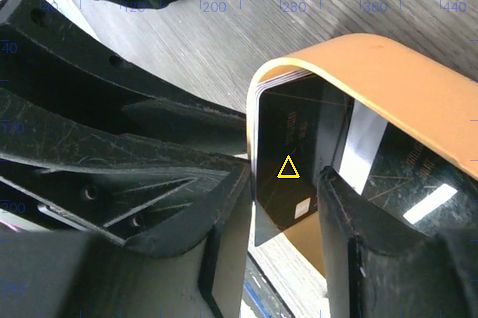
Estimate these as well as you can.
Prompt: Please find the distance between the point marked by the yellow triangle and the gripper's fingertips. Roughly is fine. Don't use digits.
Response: one centimetre

